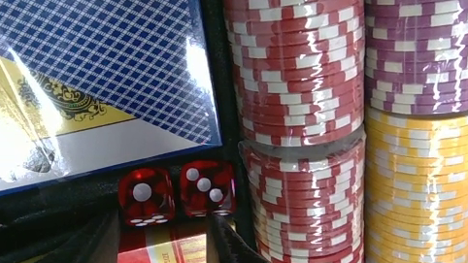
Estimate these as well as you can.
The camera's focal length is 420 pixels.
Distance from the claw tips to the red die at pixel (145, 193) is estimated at 1.2cm.
